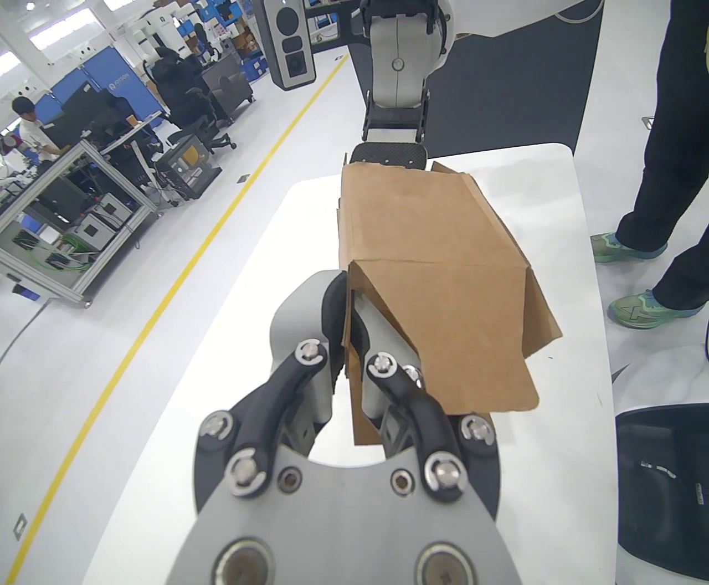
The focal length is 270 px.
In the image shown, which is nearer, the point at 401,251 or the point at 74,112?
the point at 401,251

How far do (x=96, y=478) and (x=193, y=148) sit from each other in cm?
281.8

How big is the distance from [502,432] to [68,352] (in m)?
3.000

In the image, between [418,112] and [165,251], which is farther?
[165,251]

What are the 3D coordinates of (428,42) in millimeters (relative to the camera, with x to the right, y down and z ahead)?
(58, -177, 174)

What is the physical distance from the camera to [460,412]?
0.284ft

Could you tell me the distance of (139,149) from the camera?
7.940 feet

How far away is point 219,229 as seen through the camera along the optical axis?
2114 millimetres

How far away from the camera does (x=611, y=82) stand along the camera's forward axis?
148.5 centimetres

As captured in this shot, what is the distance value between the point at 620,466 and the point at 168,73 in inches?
182.09

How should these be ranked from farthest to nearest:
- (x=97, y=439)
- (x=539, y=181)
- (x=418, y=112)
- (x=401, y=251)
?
(x=97, y=439)
(x=539, y=181)
(x=418, y=112)
(x=401, y=251)

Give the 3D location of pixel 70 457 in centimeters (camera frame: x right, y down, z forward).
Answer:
(-161.8, 95.7, 140.3)

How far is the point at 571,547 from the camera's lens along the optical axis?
7.65 inches

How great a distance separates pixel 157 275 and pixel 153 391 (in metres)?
1.069

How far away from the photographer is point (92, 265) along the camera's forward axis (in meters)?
2.290

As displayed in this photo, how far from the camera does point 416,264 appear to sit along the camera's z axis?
121mm

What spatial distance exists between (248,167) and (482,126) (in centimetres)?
229.6

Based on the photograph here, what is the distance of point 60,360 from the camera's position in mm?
2006

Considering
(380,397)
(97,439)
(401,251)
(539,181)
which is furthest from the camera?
(97,439)

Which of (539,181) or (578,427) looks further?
(539,181)

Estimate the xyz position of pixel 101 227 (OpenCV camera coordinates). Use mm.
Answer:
(-2265, -626, 2331)

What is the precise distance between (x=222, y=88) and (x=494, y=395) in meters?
4.717

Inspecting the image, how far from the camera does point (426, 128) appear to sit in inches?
40.03
